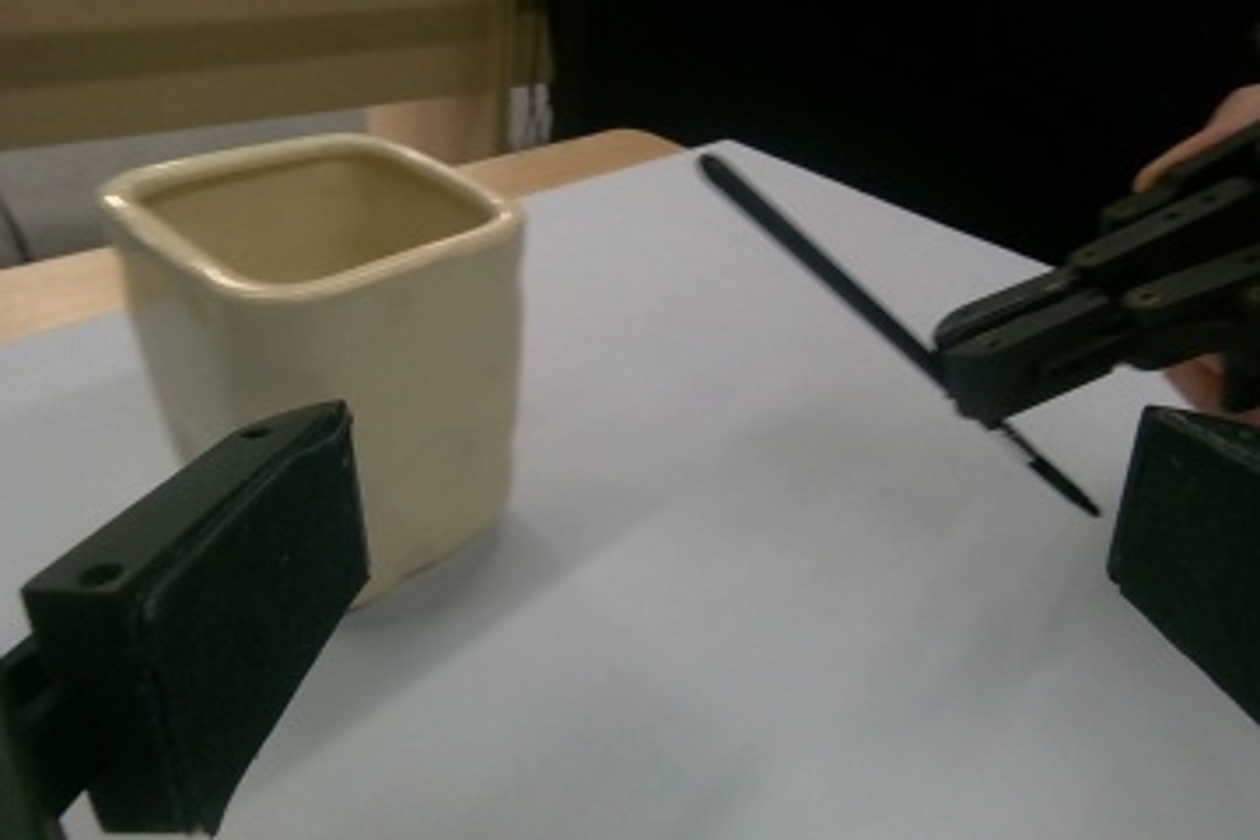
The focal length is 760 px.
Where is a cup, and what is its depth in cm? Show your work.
Location: (320, 253)
Edge pixels: (297, 142), (391, 587)
Size in the image = √((391 − 297)² + (587 − 142)²) = 455 px
Real size ≈ 13.1 cm
Depth = focal length × real size / size in the image = 760 × 13.1 / 455 = 21.9 cm
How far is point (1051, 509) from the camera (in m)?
0.31
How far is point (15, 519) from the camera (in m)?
0.23
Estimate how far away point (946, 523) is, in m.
0.29
